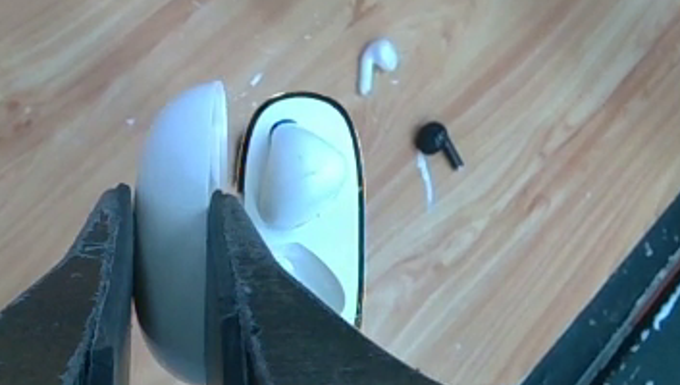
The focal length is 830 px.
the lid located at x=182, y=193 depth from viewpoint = 0.134 metres
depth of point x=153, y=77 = 0.410 metres
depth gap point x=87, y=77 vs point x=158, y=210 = 0.263 metres
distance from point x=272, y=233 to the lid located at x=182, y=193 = 0.021 metres
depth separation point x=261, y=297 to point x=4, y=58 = 0.283 metres
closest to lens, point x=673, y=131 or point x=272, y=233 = point x=272, y=233
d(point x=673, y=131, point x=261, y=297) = 0.483 metres
